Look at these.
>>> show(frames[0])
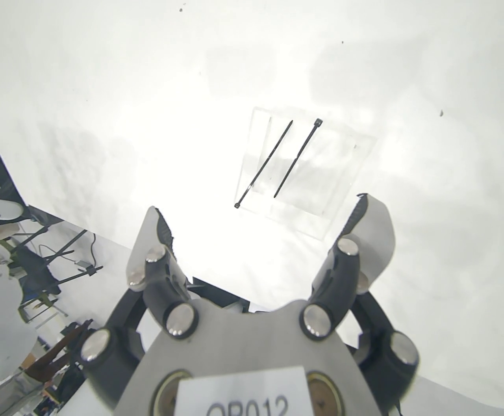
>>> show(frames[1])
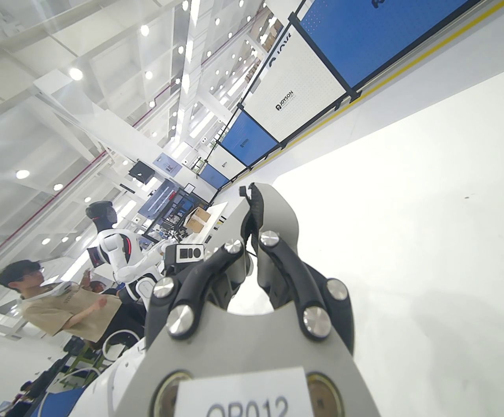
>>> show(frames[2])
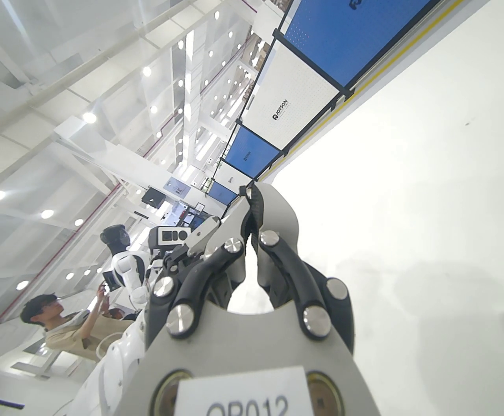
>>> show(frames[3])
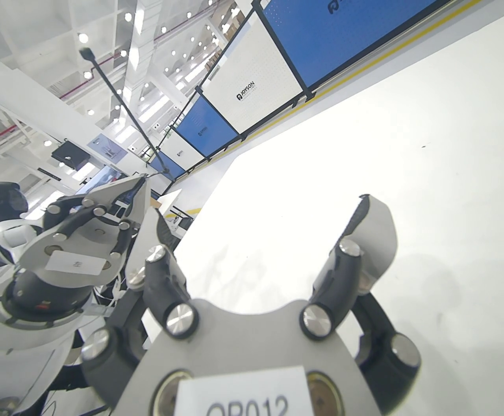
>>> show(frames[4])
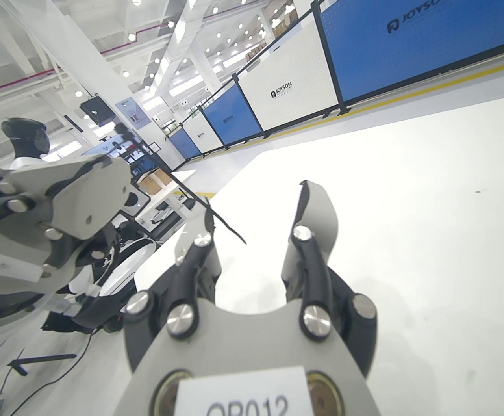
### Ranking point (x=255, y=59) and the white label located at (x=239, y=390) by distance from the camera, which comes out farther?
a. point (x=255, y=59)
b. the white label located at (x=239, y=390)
a

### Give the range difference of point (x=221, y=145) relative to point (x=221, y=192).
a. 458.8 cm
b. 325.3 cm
b

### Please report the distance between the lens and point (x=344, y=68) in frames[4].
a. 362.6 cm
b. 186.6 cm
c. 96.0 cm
b

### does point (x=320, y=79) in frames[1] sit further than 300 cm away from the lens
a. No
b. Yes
a

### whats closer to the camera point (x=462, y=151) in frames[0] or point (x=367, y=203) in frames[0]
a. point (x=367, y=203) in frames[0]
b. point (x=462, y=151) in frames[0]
a

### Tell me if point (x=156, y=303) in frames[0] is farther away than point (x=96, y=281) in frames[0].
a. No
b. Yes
a

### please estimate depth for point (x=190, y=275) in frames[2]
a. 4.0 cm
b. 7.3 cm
b

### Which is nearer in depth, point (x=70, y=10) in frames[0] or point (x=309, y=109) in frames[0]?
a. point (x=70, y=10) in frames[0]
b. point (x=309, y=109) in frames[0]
b

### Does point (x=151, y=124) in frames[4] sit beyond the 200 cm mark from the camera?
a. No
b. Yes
b

